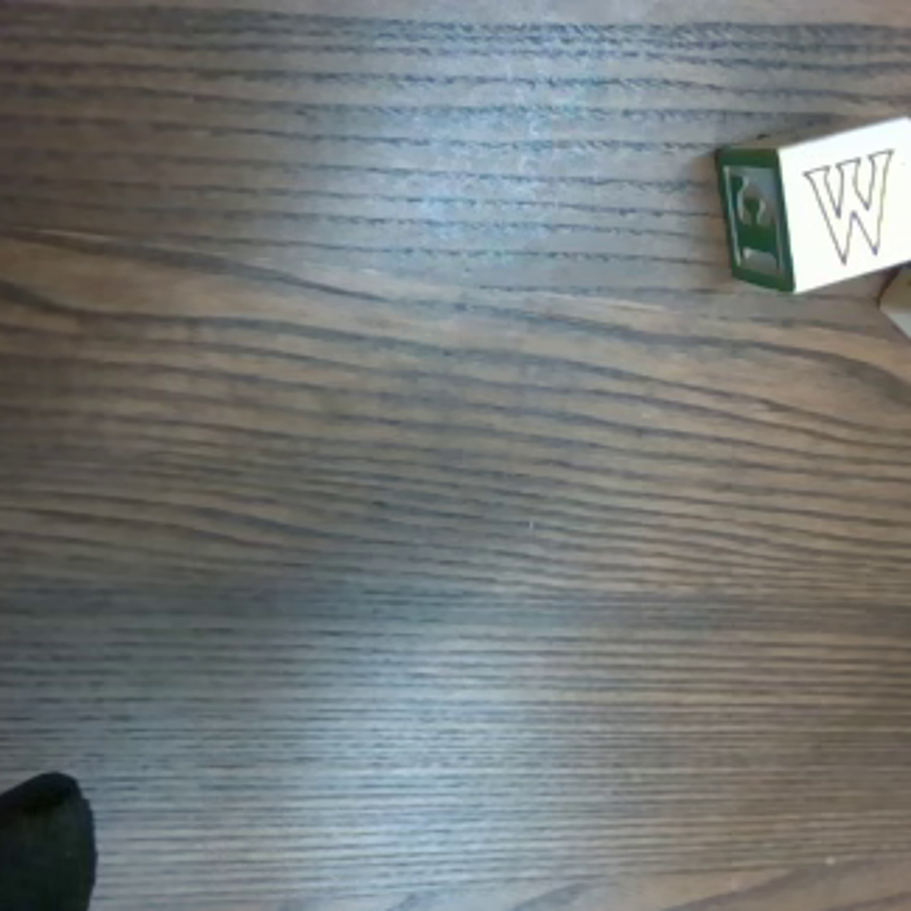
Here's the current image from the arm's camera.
- To point the jaws dead-on at the pale block at (822, 192), how much should they move horizontally and vertically in the gripper's frame?
- Right by 5.4 centimeters and up by 4.9 centimeters.
- remaining end effector advance to the pale block at (822, 192)?
- 12.1 centimeters.
